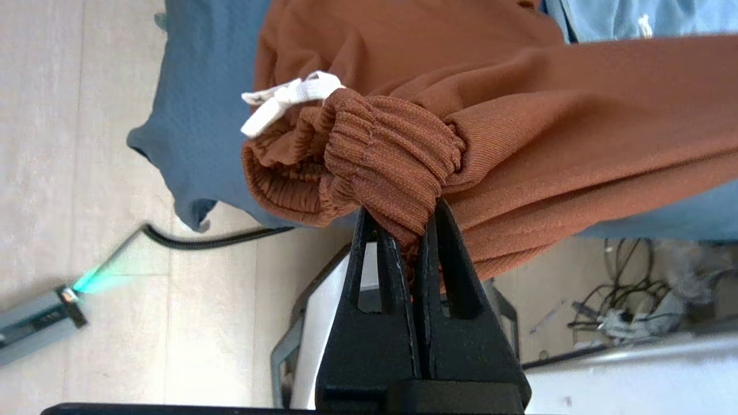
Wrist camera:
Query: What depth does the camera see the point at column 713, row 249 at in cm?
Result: roughly 127.4 centimetres
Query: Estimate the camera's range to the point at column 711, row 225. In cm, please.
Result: roughly 67.6 centimetres
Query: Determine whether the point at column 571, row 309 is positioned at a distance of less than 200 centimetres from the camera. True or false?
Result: true
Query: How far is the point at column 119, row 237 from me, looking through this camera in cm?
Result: roughly 86.2 centimetres
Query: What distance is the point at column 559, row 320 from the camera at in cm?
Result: roughly 119.6 centimetres
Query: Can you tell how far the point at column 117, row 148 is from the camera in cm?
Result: roughly 86.4 centimetres
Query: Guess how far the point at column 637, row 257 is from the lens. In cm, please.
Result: roughly 129.0 centimetres
